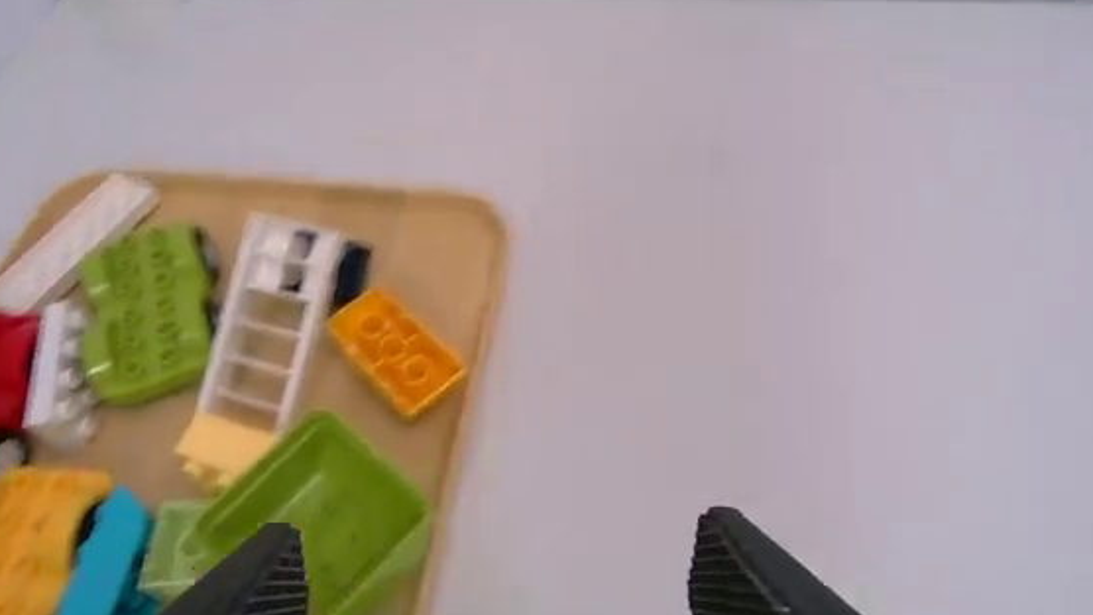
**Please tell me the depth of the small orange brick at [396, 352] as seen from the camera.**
33.8 cm

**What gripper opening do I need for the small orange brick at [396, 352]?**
3.4 cm

